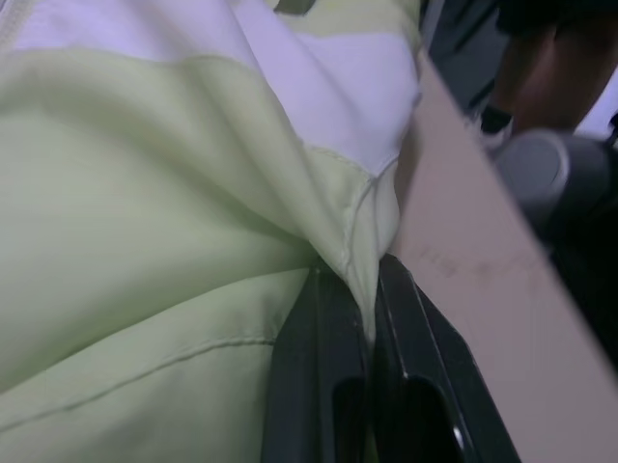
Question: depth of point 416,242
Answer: Roughly 11.2 centimeters from the viewpoint.

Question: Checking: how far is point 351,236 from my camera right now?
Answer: 8.6 centimeters.

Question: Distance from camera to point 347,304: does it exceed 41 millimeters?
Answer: Yep.

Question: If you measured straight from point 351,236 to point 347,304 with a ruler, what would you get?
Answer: I'd say 1.9 centimeters.

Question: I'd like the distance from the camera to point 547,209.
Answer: About 31.9 centimeters.

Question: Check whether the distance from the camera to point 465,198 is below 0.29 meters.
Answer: Yep.

